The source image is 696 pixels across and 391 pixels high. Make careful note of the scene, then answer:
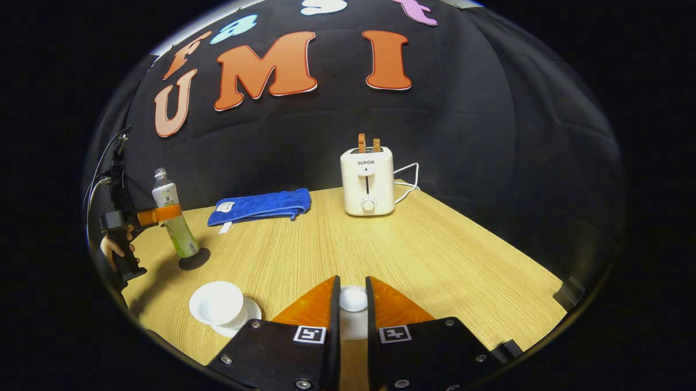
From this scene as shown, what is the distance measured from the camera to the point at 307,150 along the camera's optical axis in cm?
63.0

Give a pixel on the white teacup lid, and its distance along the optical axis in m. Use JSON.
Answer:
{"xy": [353, 300], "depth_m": 0.106}

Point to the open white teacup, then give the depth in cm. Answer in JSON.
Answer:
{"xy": [218, 303], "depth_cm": 13.1}

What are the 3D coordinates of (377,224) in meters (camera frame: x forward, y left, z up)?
(0.415, -0.068, -0.077)

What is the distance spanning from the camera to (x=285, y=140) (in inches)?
23.70

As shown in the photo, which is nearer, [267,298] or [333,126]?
[267,298]

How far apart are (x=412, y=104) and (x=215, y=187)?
2.765 feet

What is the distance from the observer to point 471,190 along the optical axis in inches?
22.46

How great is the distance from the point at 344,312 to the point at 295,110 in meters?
0.645

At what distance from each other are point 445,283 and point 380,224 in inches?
9.12

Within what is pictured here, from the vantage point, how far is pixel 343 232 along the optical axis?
402 mm

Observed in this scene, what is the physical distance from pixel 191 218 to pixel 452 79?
118.7 centimetres

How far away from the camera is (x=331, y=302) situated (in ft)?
0.313

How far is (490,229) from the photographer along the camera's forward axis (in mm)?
536

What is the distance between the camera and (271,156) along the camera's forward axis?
2.030ft

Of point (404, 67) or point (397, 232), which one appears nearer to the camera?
point (397, 232)

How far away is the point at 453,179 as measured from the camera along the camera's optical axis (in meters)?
0.621

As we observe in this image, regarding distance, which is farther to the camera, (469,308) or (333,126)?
(333,126)

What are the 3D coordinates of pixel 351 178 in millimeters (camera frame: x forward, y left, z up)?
(437, -8, 45)
